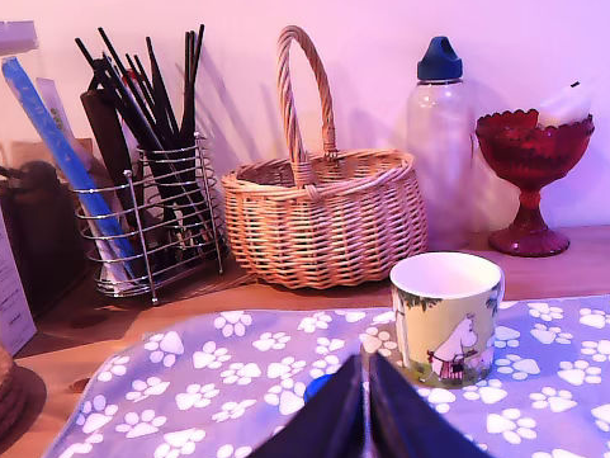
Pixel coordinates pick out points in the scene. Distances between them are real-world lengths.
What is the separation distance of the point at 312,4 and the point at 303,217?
268 millimetres

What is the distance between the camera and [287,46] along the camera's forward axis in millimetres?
546

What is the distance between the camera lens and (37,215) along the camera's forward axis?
0.62 metres

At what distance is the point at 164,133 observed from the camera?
624 mm

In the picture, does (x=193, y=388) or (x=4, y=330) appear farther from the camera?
(x=4, y=330)

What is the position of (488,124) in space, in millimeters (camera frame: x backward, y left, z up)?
(-609, -198, 112)

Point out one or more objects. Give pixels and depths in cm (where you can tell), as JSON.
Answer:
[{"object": "capsule", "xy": [317, 390]}, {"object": "red glass goblet", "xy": [533, 176]}, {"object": "coffee cup", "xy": [447, 319], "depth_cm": 37.6}, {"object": "wicker basket", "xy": [325, 218], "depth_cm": 55.2}, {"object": "blue cap", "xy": [440, 64], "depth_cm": 63.3}]

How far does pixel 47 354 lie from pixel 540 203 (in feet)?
1.86

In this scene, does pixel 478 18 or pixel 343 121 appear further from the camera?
pixel 343 121

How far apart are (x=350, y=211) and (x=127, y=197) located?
234 mm

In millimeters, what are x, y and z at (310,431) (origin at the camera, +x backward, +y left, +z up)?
(-91, -1, -32)

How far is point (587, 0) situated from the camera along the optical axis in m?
0.61

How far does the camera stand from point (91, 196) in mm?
580

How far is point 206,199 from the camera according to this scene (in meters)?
0.67

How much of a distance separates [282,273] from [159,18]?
34.6cm

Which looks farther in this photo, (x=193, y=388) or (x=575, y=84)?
(x=575, y=84)

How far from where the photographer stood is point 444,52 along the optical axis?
631 millimetres

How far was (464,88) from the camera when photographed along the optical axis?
0.66 m
